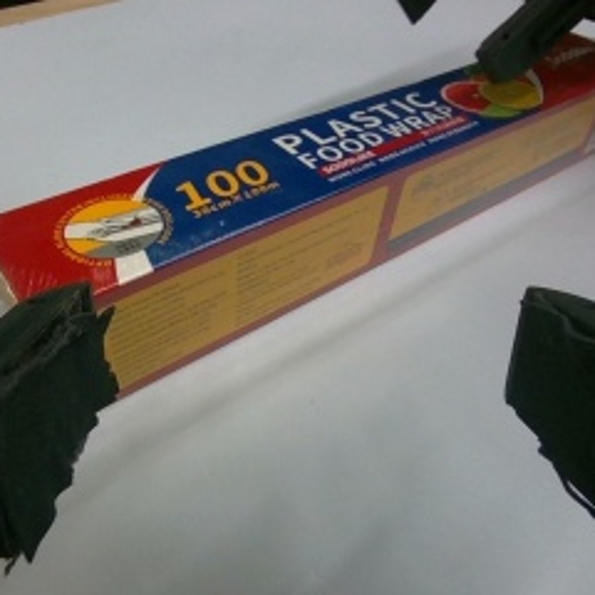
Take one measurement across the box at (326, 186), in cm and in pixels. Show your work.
Actual size ≈ 7.1 cm
Opposite edges: (304, 117), (356, 277)
Size in the image = √((356 - 304)² + (277 - 117)²) = 168 px
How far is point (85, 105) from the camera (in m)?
0.33
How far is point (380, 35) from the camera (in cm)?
43.3
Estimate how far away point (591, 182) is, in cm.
30.0
